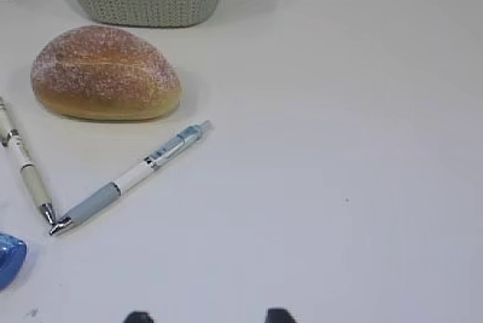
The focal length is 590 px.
[request] Sanity check: how long is the bread at pixel [98, 71] really? Tell me briefly.
[reply] around 10.7 centimetres
[request] What does the bread at pixel [98, 71] measure across? Tell me briefly.
[reply] 6.7 centimetres or so.
[request] How far does the bread at pixel [98, 71] lie from the point of view of this shot? Answer in a sentence.
[reply] The bread at pixel [98, 71] sits about 42.1 centimetres away.
